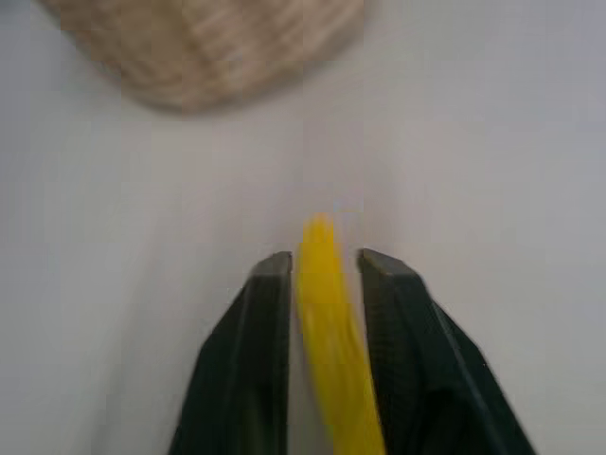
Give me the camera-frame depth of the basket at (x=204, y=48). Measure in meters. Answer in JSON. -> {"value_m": 0.174}
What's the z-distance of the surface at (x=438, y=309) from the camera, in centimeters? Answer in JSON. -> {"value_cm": 6.9}
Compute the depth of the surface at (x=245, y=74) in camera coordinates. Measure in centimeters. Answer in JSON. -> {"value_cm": 19.0}
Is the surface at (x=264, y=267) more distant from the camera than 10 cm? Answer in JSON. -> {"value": false}
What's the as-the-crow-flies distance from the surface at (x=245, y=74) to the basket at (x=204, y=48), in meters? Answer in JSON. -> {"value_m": 0.024}
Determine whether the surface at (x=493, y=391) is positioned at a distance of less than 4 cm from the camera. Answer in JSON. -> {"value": false}
